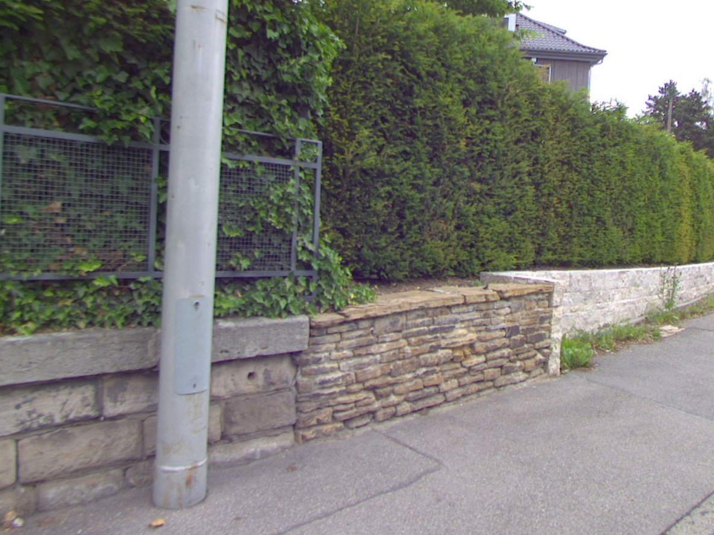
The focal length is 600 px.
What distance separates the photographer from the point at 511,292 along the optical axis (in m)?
4.78

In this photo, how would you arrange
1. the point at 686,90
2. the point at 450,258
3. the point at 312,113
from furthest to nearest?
the point at 686,90 > the point at 450,258 > the point at 312,113

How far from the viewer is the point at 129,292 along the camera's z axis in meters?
3.20

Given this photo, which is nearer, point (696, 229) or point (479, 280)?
point (479, 280)

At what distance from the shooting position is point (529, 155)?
6.52m

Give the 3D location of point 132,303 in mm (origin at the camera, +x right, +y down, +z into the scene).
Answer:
(-1124, 170, 3168)

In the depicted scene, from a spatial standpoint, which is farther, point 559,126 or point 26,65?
point 559,126

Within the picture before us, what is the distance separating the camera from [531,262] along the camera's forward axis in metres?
6.65

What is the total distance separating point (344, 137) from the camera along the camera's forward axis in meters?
4.60

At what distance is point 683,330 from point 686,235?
13.0 ft

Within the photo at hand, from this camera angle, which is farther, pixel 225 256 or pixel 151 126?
pixel 225 256

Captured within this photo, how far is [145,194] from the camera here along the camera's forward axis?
3.19 metres

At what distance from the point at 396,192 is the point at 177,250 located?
7.87 feet

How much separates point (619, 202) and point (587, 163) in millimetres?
1105

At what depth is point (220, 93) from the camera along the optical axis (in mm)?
3443

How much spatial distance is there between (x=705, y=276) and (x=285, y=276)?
10.0m

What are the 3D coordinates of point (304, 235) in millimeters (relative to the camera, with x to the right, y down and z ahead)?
(-366, -223, 4371)

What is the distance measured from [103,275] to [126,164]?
1.87ft

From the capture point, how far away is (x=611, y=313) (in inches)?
296

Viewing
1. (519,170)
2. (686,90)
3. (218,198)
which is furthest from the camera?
(686,90)

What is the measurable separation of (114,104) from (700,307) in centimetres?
899

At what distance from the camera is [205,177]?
333cm

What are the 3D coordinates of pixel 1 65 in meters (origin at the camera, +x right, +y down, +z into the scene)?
(-1.62, -0.90, 2.85)
